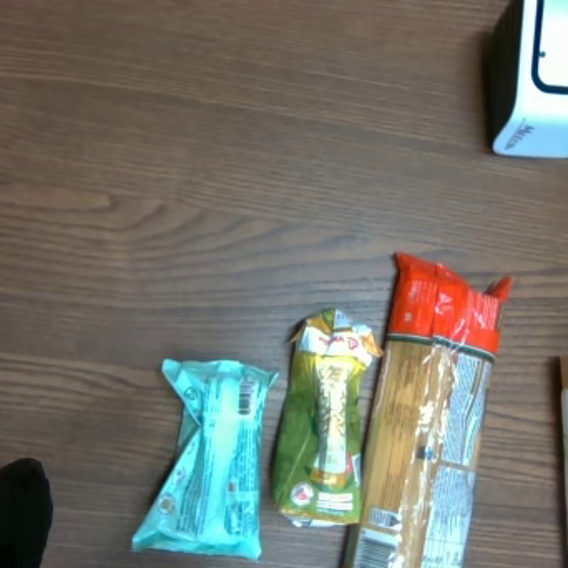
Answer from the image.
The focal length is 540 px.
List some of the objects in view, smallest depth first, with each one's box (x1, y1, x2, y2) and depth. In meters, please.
1. light blue packet: [131, 359, 277, 560]; 0.340 m
2. green snack wrapper: [272, 309, 382, 526]; 0.343 m

